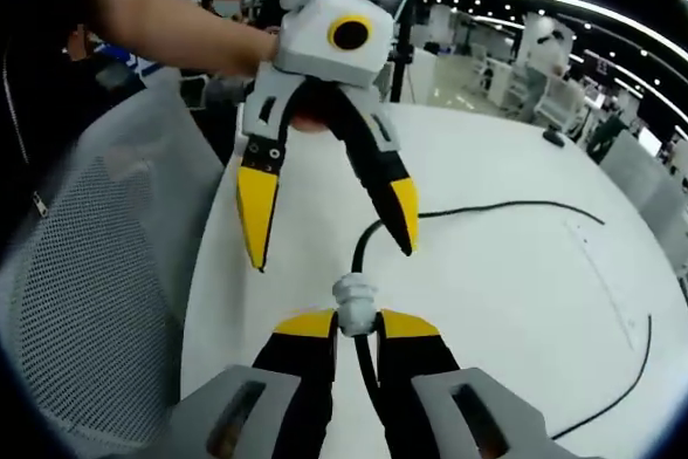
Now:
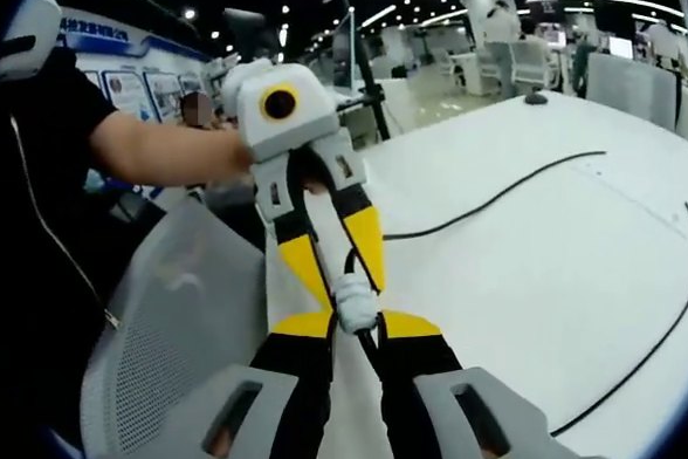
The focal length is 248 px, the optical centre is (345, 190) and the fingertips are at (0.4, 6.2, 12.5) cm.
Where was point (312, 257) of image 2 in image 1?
[270, 205]
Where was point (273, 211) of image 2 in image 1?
[255, 125]
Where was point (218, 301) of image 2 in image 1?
[163, 203]
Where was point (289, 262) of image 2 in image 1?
[240, 193]
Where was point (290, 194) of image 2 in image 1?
[282, 119]
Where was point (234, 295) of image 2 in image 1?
[181, 202]
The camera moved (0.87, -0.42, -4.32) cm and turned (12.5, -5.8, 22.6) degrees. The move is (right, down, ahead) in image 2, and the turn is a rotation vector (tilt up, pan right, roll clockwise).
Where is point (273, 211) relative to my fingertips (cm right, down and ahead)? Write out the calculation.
Match in image 1: (255, 125)
Lens distortion: small
With the camera's turn undone = (255, 125) rotated by (-12.5, 5.8, -22.6) degrees = (277, 213)
Shift in x = 277 - 273 = 4 px, too small to triangulate
Estimated depth ≈ 16.6 cm
Right of the camera ≈ -5.0 cm
Down from the camera ≈ 1.4 cm
Offset = (right, down, depth) - fingertips = (-5.0, 1.4, 16.6) - (0.4, 6.2, 12.5) = (-5.4, -4.8, 4.1) cm
Between the fingers? no
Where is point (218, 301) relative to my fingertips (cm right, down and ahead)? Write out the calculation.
Match in image 1: (163, 203)
Lens distortion: too large to triangulate
Estimated depth ≈ 25.9 cm
Right of the camera ≈ -15.9 cm
Down from the camera ≈ 13.9 cm
Offset = (right, down, depth) - fingertips = (-15.9, 13.9, 25.9) - (0.4, 6.2, 12.5) = (-16.3, 7.7, 13.4) cm
Between the fingers? no
